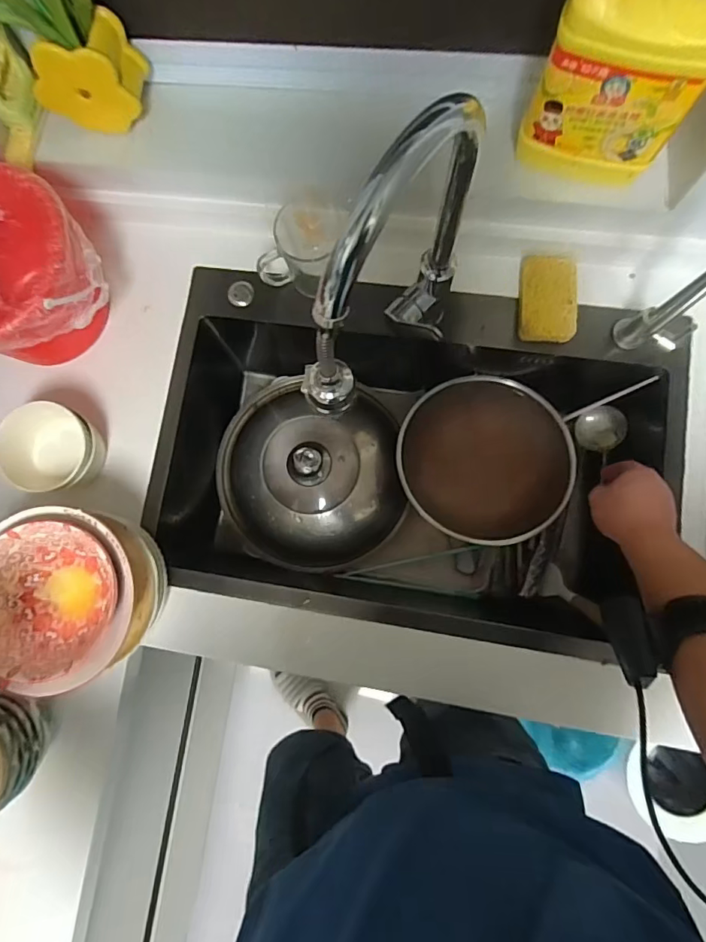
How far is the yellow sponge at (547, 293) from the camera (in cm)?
65.9
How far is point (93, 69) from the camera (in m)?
0.572
